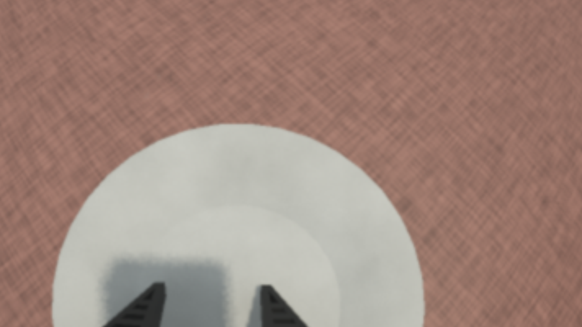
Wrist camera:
How far should the hand move laterally to line up with the plate at (236, 241)? Measure in inches.
right 0.4 inches
sideways offset the surface at (576, 94) vs gripper
A. left 10.1 inches
B. right 10.1 inches
B
Robot, how far are your fingertips from the surface at (296, 190)?
A. 1.3 inches
B. 4.3 inches
C. 0.7 inches
D. 2.3 inches
D
Distance from the jaw tips to the plate at (236, 241) along the approach axis? Measure in inches.
0.8 inches
How deep is the surface at (576, 94) relative to the fingertips, in the gripper's pointing direction?
A. 0.4 inches
B. 0.8 inches
C. 3.1 inches
D. 1.5 inches
C
